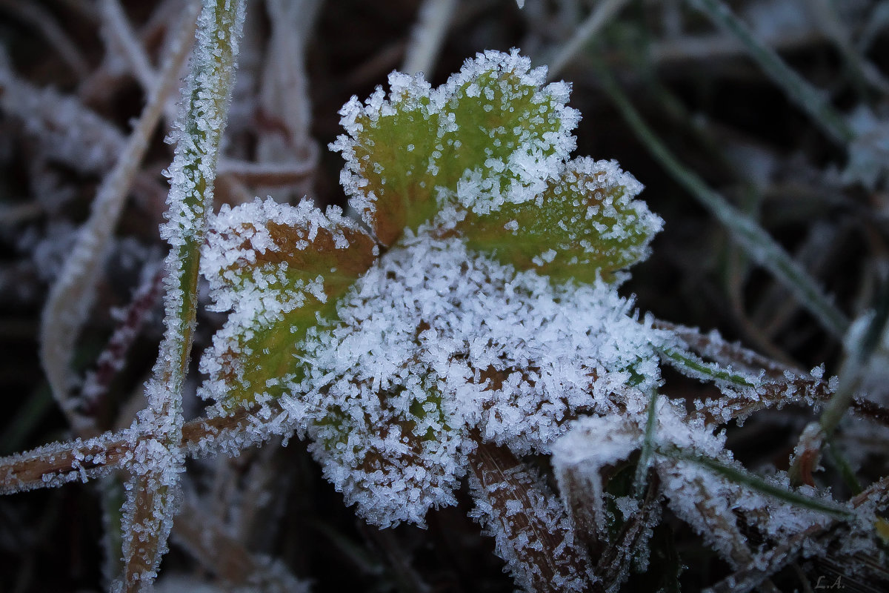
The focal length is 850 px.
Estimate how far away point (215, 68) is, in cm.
5.6
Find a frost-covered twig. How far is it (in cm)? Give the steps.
Position in the image: (97, 244)
Opposite edges: (47, 379), (186, 27)
Span in pixels = √((186 - 47)² + (379 - 27)²) = 378 px
True span ≈ 3.1 cm
Distance from the camera = focal length × true span / span in pixels = 850 × 3.1 / 378 = 7.0 cm
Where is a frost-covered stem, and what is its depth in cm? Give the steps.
Position in the image: (735, 221)
Opposite edges: (599, 71), (844, 333)
Span in pixels = √((844 - 599)² + (333 - 71)²) = 359 px
True span ≈ 3.2 cm
Distance from the camera = focal length × true span / span in pixels = 850 × 3.2 / 359 = 7.6 cm
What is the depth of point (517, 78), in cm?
5.3
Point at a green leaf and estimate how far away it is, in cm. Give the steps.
Position in the image: (453, 143)
Opposite edges: (341, 179), (573, 110)
Span in pixels = √((573 - 341)² + (179 - 110)²) = 242 px
True span ≈ 1.5 cm
Distance from the camera = focal length × true span / span in pixels = 850 × 1.5 / 242 = 5.3 cm
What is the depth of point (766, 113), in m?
0.10
